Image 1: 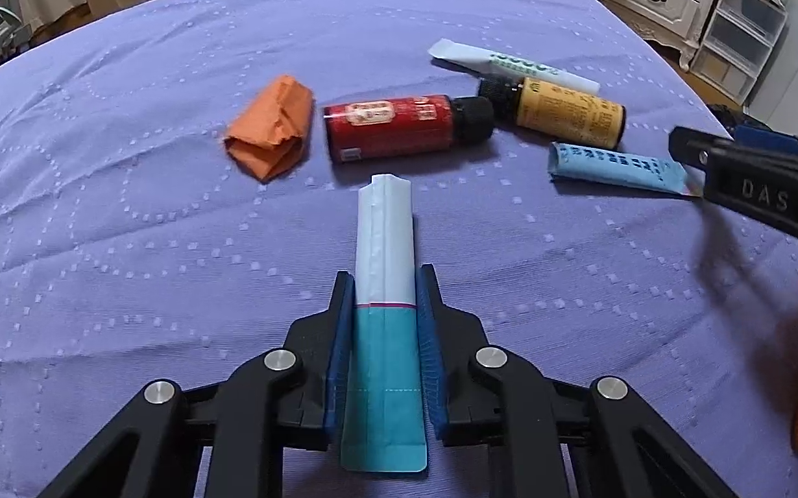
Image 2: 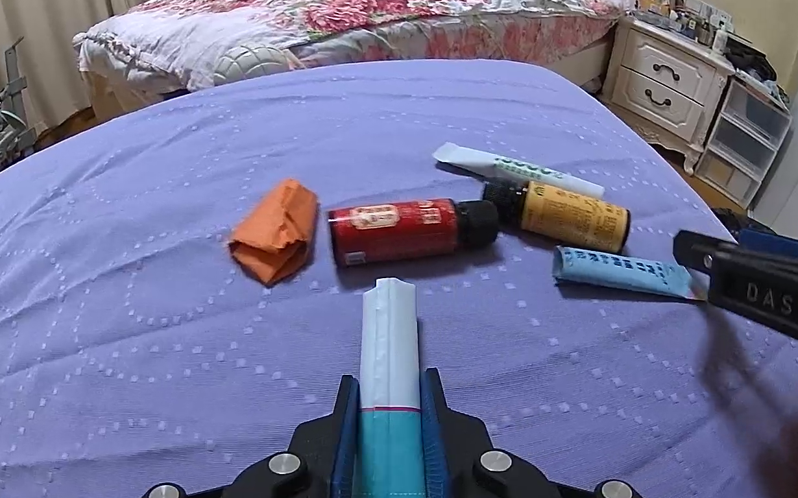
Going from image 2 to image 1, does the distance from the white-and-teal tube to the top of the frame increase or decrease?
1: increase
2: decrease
2
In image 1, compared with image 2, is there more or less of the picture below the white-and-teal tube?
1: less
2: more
2
